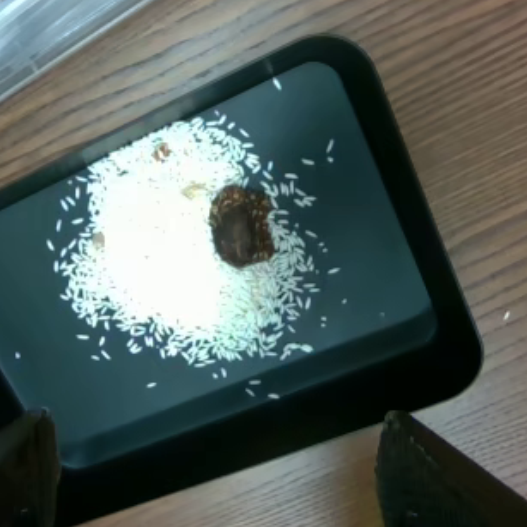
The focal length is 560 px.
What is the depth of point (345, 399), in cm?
31.2
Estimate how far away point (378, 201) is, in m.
0.291
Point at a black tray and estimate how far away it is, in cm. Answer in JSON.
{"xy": [148, 443], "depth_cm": 34.3}
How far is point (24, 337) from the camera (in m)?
0.332
